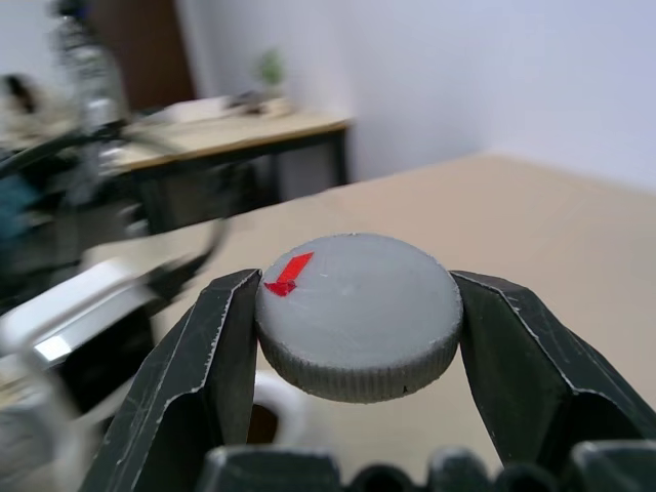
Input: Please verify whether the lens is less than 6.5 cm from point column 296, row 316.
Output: No.
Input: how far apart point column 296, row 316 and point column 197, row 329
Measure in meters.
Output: 0.025 m.
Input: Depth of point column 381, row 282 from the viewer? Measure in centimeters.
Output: 9.6 cm.
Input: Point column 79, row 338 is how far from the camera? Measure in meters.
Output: 0.132 m.
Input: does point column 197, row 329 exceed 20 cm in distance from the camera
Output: No.
